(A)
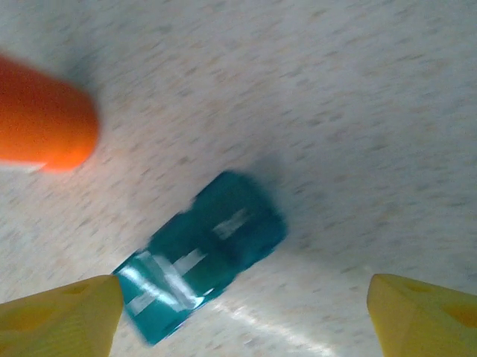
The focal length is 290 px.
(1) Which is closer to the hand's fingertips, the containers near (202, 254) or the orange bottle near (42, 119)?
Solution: The containers.
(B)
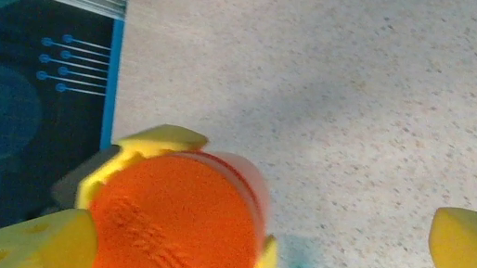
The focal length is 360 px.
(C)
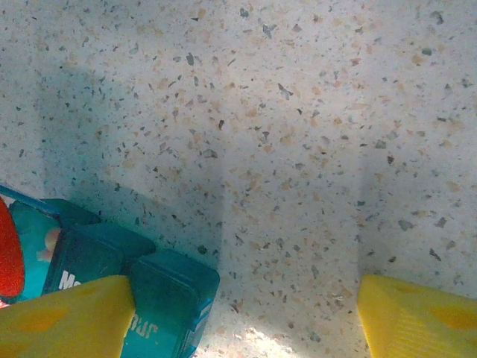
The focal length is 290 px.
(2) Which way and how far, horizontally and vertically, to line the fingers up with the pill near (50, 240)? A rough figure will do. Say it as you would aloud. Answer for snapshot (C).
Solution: Seven centimetres to the left and one centimetre up.
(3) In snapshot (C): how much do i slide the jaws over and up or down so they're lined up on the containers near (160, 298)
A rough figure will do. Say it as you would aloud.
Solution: Three centimetres to the left and zero centimetres down.
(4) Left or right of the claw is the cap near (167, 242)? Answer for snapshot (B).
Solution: Left.
